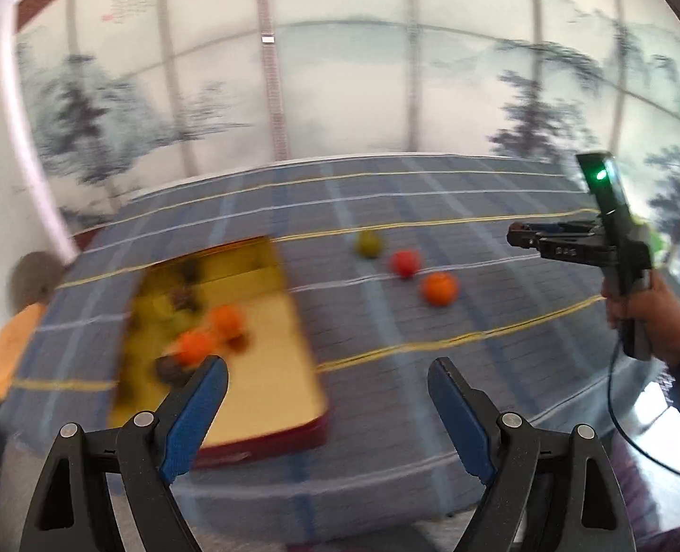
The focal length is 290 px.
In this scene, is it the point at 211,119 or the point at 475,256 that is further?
the point at 211,119

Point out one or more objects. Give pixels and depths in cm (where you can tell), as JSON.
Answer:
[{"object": "grey disc", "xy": [34, 276]}, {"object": "painted folding screen", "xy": [326, 77], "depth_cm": 83.2}, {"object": "red fruit", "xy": [405, 263], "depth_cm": 33.4}, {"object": "green fruit", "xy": [368, 244], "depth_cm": 36.2}, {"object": "orange stool", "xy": [13, 338]}]

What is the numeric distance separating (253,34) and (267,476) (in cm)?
113.6

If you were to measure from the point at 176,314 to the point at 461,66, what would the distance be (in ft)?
3.70

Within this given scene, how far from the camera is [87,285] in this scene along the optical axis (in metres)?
0.36

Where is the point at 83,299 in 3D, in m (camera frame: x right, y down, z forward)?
(-0.413, 0.037, 0.333)

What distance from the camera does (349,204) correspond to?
0.50 metres

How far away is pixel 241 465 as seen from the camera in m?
0.19

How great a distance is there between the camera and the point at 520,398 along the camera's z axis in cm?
21.5

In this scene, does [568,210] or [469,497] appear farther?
[568,210]

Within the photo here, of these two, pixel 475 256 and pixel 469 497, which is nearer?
pixel 469 497

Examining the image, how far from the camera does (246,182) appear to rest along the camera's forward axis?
605 mm

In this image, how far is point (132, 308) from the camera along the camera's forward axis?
0.25m

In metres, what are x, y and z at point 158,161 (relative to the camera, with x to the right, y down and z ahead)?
(-0.835, -0.537, 1.086)

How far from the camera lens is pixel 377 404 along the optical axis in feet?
0.75

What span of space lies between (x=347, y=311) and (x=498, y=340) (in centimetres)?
16.6

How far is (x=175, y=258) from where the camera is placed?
0.32 m

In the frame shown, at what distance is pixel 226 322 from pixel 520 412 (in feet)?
0.96
